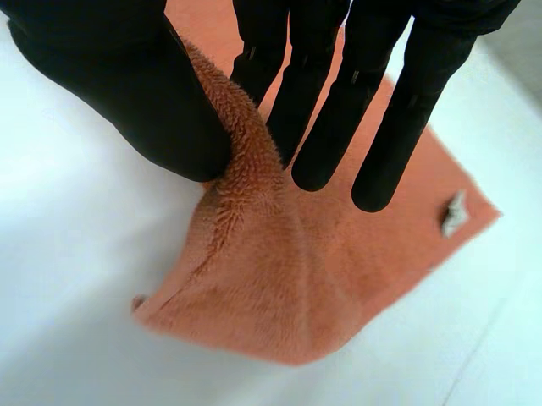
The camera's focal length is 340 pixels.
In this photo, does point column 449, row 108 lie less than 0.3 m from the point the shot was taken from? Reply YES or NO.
NO
